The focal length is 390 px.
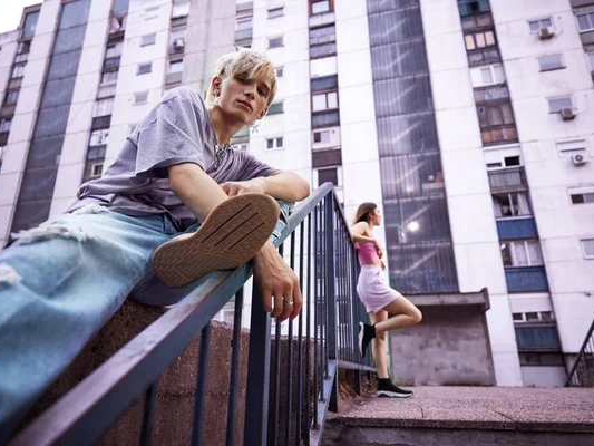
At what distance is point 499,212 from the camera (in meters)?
15.0

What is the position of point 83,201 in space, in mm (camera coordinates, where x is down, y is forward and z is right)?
(-67, 1178, -659)

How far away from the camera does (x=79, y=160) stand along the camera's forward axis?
1969cm

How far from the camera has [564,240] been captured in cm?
1391

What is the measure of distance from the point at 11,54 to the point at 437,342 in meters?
28.6

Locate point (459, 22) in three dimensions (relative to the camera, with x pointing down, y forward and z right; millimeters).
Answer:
(-8841, 17468, 7180)

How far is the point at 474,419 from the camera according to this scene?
1.78 meters

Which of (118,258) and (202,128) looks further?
(202,128)

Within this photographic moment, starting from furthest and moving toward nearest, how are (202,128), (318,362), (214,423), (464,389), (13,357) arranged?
1. (464,389)
2. (318,362)
3. (214,423)
4. (202,128)
5. (13,357)

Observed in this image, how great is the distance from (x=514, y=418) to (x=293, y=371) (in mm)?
1027

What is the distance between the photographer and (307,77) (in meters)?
18.6

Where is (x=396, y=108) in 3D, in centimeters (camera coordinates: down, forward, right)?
(-494, 1701, 428)

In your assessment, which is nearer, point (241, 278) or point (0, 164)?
point (241, 278)

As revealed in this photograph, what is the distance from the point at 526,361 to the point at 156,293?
15.0 m

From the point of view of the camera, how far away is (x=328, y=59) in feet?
61.6

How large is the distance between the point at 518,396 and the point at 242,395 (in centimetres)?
270

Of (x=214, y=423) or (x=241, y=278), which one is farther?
(x=214, y=423)

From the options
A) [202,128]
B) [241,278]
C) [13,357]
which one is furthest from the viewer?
[202,128]

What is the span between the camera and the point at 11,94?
2265 centimetres

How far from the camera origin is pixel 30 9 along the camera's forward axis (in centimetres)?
2466

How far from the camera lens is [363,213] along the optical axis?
4.08 m

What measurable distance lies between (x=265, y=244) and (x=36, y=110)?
85.1 feet

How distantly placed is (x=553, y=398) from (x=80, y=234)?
12.0ft
